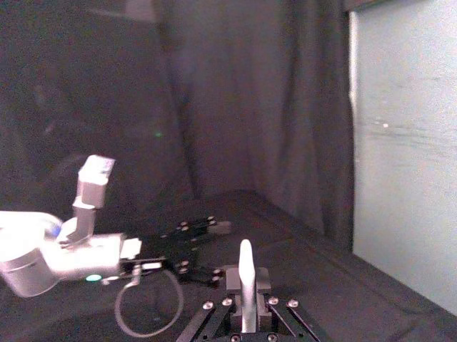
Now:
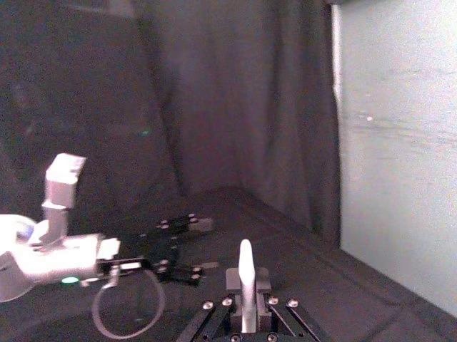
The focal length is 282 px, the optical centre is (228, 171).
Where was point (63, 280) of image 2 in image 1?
[87, 277]
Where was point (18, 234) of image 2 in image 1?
[46, 231]
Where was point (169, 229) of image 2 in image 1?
[189, 231]
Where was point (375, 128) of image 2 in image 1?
[390, 135]
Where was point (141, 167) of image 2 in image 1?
[156, 169]
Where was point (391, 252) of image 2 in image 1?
[405, 259]
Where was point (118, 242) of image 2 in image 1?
[140, 242]
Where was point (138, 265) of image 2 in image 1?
[159, 265]
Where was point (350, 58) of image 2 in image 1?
[367, 65]
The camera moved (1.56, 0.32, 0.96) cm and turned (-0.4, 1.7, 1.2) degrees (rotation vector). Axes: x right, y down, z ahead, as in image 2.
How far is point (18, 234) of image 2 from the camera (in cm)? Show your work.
Match in image 1: (46, 231)
Lens distortion: small
With the camera's turn undone = (46, 231) rotated by (0.4, -1.7, -1.2) degrees = (36, 234)
Shift in x = 36 - 18 = 18 px
Pixels from centre = 36 - 228 = -192 px
Depth = (focal length * move right - pixels from centre * move ahead) / shift = (282 * 1.56 - (-192) * 0.96) / 18 = (439.92 - (-184.32)) / 18 = 624.24 / 18 = 34.7 cm
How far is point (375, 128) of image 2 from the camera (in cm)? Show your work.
Match in image 1: (390, 135)
Lens distortion: small
With the camera's turn undone = (390, 135) rotated by (0.4, -1.7, -1.2) degrees = (378, 130)
Shift in x = 378 - 375 = 3 px, too small to triangulate
Depth by eye: about 72.1 cm
